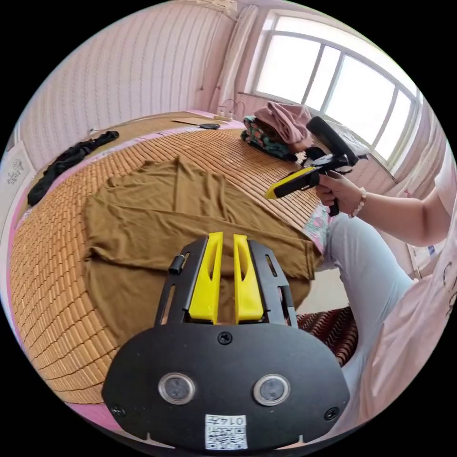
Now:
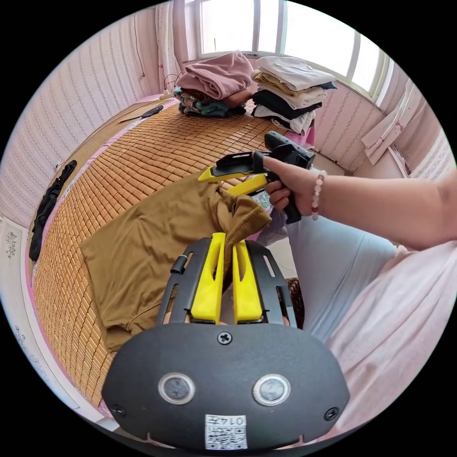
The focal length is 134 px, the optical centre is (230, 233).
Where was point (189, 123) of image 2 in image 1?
[252, 151]
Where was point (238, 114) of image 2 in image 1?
[291, 160]
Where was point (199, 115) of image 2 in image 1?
[260, 149]
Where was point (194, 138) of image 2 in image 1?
[262, 167]
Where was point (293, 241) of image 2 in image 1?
[342, 268]
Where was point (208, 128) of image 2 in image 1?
[271, 163]
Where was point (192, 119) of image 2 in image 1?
[253, 149]
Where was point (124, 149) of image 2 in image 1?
[186, 145]
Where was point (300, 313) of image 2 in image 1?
[339, 329]
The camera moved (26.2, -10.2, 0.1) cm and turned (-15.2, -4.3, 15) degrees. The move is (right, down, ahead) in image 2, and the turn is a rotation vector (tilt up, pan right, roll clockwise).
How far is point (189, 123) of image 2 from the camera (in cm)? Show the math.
Match in image 1: (252, 151)
Lens distortion: too large to triangulate
Depth ~ 58.7 cm
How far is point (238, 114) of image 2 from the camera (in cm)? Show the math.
Match in image 1: (291, 160)
Lens distortion: too large to triangulate
Depth ~ 60.1 cm
